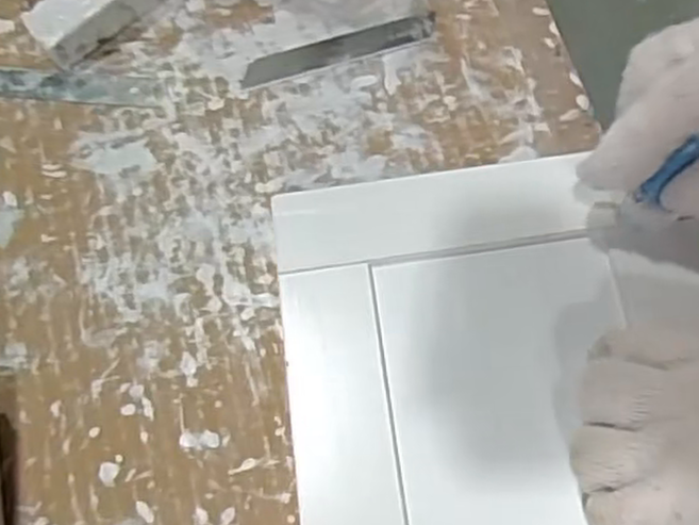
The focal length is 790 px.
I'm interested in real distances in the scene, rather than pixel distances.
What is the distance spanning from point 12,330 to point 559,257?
0.235 meters

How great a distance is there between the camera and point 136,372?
0.335 metres

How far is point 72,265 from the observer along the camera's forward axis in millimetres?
361

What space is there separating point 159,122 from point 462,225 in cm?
15.7

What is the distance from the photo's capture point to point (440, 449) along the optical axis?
297 millimetres

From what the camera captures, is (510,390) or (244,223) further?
(244,223)

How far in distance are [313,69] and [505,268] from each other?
5.65 inches

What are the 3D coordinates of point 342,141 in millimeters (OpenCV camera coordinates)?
(-3, -56, 377)

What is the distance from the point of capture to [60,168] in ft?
1.269

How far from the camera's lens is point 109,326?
0.346 metres

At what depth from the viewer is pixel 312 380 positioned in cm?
31.2

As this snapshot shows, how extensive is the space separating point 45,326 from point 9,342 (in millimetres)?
16

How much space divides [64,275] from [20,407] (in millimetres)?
60

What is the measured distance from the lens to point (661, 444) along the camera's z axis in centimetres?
23.1

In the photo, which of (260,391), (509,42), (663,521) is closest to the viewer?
(663,521)

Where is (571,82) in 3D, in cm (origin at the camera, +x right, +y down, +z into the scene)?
(10.9, -8.8, 38.6)

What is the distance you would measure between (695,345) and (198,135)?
0.245 meters

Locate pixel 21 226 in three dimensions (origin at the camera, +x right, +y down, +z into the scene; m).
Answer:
(-0.146, -0.015, 0.373)

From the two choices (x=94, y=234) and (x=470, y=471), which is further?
(x=94, y=234)

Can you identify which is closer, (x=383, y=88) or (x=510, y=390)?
(x=510, y=390)

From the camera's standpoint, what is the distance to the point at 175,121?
15.45 inches

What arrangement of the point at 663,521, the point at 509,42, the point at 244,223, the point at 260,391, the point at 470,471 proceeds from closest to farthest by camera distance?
the point at 663,521 < the point at 470,471 < the point at 260,391 < the point at 244,223 < the point at 509,42

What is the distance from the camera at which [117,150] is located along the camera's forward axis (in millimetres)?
388
